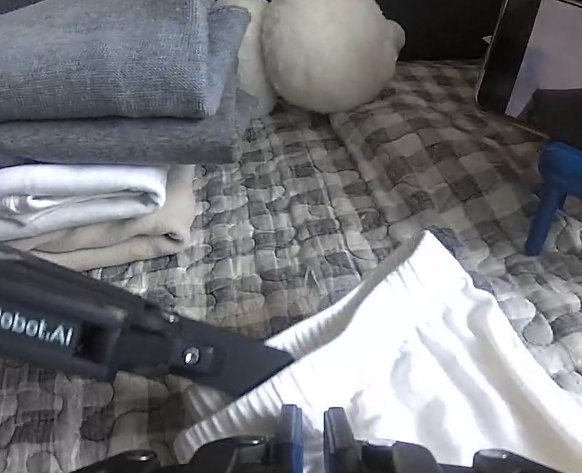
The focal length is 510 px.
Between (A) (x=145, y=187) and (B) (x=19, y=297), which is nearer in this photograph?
(B) (x=19, y=297)

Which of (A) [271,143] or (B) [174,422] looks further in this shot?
(A) [271,143]

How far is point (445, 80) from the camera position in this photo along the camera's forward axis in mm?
432

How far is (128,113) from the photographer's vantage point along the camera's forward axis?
23.3 cm

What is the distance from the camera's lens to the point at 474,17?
1.540 feet

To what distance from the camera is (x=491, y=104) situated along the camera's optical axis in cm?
24.8

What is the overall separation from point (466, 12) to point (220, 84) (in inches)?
13.23

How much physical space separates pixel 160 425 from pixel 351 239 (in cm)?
14.1

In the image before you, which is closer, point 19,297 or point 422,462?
point 422,462

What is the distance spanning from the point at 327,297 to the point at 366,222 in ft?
0.219

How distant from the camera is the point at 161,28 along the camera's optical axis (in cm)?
23.2

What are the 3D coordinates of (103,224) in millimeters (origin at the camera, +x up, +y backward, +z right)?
(8, -270, -103)

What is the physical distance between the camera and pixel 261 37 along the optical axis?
0.360 metres

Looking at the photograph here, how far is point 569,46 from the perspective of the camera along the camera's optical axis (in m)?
0.222

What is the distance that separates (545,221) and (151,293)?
20.8 centimetres

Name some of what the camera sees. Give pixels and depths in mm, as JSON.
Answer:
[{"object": "checked quilt", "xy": [372, 166], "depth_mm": 338}, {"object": "white garment", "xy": [476, 359], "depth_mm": 170}]

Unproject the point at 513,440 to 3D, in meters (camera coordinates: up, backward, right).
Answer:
(-0.065, -0.148, 0.073)

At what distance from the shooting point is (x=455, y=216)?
0.284m
